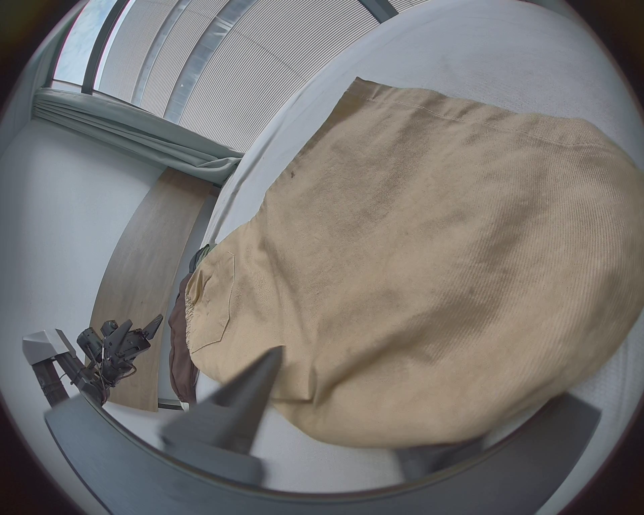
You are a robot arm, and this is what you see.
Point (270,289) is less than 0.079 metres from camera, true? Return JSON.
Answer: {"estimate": false}
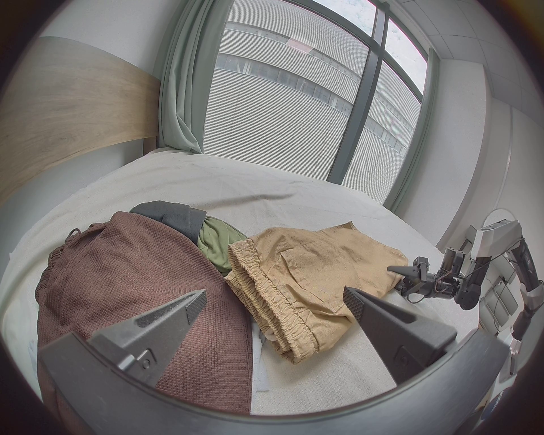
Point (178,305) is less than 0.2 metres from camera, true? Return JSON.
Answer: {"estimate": true}
